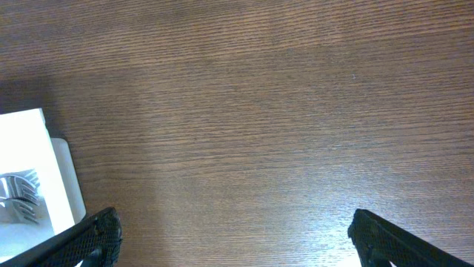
**Question:** what's the side-to-side gap from the fingers to the fork at (x=17, y=188)
Answer in a sentence.
**Answer:** Measured left/right from the fingertips, the fork at (x=17, y=188) sits 21.1 centimeters to the left.

**Question:** How far ahead, along the approach direction, is the fork at (x=17, y=188) from the gripper fingers? Answer in a sentence.
**Answer:** The remaining forward travel before the fingers are even with the fork at (x=17, y=188) is 11.4 centimeters.

